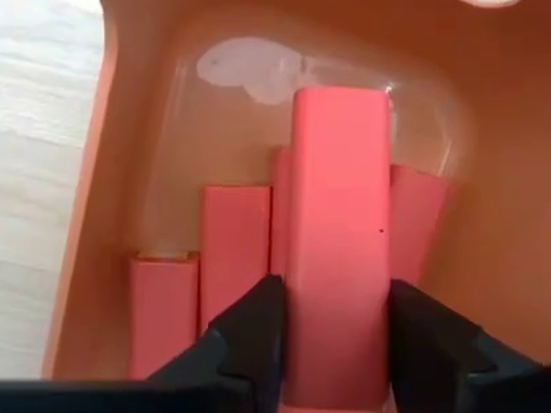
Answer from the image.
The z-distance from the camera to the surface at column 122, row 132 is 0.127 m.
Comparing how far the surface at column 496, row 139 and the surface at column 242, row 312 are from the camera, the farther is the surface at column 496, row 139.
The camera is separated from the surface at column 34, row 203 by 0.158 m.
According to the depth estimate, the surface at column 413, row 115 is 0.168 m from the camera.
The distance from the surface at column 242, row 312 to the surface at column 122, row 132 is 0.072 m.
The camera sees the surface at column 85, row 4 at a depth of 0.148 m.
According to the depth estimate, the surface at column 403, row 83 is 0.163 m from the camera.
